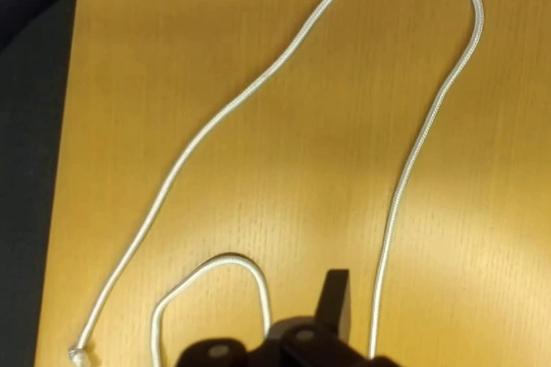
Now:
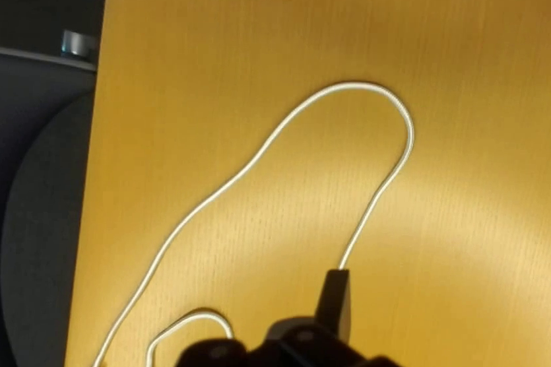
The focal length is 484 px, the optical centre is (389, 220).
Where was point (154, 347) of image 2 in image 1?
[162, 311]
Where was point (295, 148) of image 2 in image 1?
[340, 35]
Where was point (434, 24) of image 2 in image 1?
out of view
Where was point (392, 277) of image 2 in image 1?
[461, 198]
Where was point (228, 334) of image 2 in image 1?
[260, 284]
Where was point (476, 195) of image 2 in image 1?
out of view
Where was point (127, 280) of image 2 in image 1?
[124, 222]
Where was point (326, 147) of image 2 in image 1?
[377, 34]
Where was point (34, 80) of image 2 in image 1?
out of view
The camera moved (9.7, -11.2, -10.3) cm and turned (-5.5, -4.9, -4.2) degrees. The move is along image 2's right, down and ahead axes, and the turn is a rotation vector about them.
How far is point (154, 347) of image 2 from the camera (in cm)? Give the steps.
Match in image 1: (162, 311)
Lens distortion: small
Without the rotation = (162, 311) rotated by (5.5, 4.9, 4.2) degrees = (209, 247)
Shift in y = 247 - 347 = -100 px
Pixels from centre = 247 - 220 = 27 px
Depth = (focal length * move down - pixels from centre * move ahead) / shift = (484 * (-11.2) - 27 * (-10.3)) / (-100) = (-5420.8 - (-278.1)) / (-100) = -5142.7 / (-100) = 51.4 cm
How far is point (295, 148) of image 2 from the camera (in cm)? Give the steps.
Match in image 1: (340, 35)
Lens distortion: small
Without the rotation = (340, 35) rotated by (5.5, 4.9, 4.2) degrees = (396, -21)
Shift in y = -21 - 148 = -169 px
Pixels from centre = -21 - 220 = -241 px
Depth = (focal length * move down - pixels from centre * move ahead) / shift = (484 * (-11.2) - (-241) * (-10.3)) / (-169) = (-5420.8 - 2482.3) / (-169) = -7903.1 / (-169) = 46.8 cm
